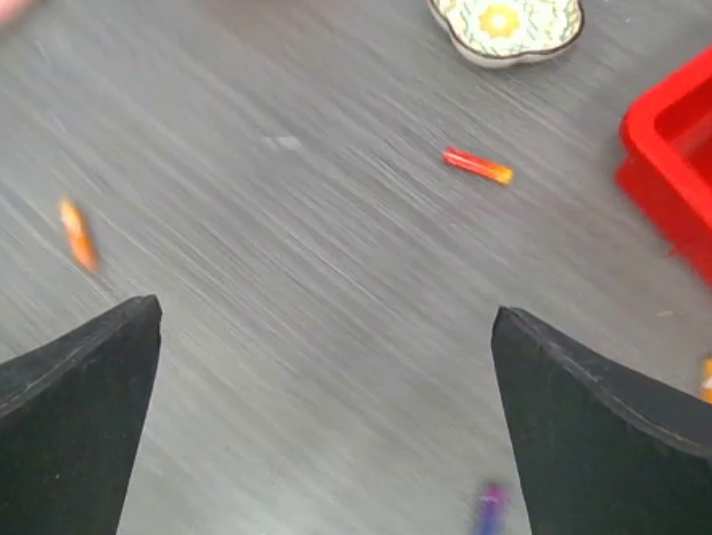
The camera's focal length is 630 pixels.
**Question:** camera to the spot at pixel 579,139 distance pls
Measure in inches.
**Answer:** 15.6in

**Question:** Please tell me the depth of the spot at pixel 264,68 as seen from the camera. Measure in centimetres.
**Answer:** 41.5cm

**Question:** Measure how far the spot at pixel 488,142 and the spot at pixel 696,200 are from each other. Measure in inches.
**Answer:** 5.1in

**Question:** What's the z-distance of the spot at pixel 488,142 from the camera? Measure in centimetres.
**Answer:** 39.7cm

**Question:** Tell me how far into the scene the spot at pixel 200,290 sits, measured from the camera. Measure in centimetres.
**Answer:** 38.2cm

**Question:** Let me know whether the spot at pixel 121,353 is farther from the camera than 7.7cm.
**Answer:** yes

